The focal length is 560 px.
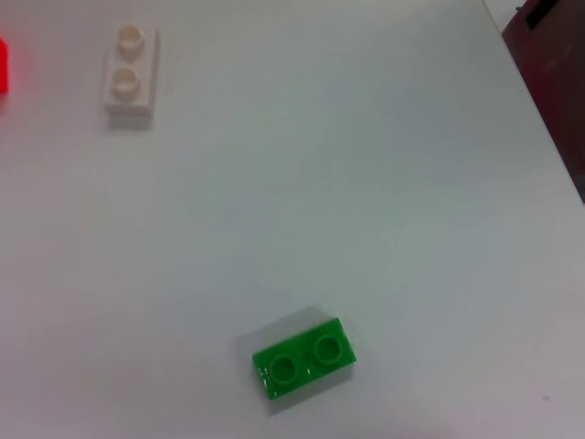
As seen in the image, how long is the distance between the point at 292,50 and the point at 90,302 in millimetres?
118

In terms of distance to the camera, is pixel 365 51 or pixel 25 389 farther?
pixel 365 51

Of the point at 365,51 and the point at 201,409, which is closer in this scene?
the point at 201,409

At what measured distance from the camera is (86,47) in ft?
0.690

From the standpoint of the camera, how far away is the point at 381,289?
0.197 metres

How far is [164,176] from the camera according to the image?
0.661ft

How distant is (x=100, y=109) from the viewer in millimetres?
206

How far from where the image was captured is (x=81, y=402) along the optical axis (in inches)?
7.30

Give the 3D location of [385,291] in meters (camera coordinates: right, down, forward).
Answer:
(0.035, 0.024, 0.197)

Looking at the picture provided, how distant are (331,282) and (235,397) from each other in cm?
5.1

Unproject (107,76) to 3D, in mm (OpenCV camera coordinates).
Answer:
(-63, -52, 198)

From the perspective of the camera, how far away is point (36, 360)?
18.8cm

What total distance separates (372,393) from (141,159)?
0.116 metres

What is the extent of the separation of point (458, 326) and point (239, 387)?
7.9 cm

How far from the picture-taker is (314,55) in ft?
0.701

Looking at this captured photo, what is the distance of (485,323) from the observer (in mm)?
197
